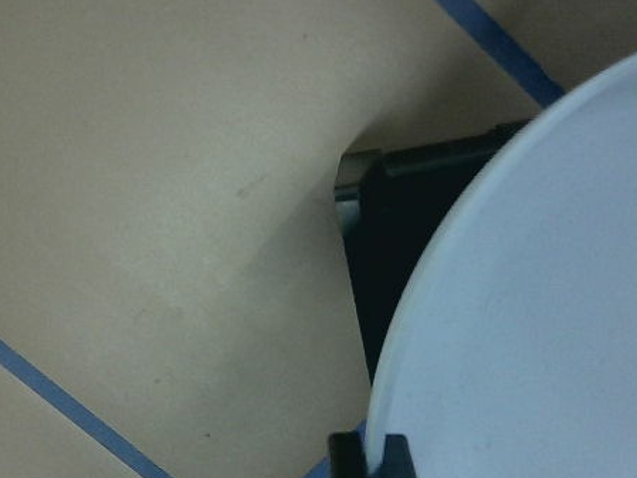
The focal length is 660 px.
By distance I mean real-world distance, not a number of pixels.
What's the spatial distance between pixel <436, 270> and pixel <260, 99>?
12.5 cm
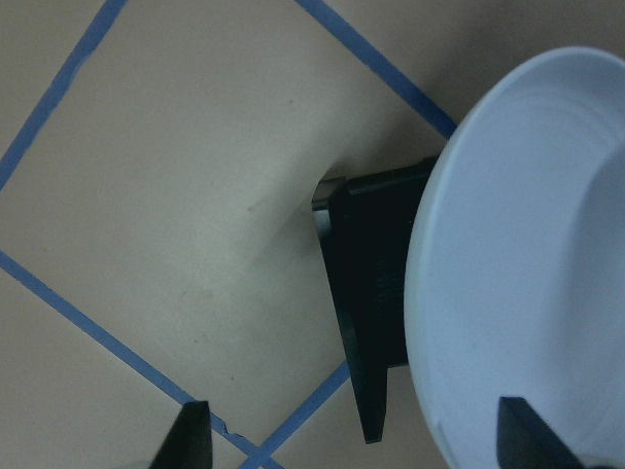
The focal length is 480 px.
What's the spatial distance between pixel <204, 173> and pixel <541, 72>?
18.0 cm
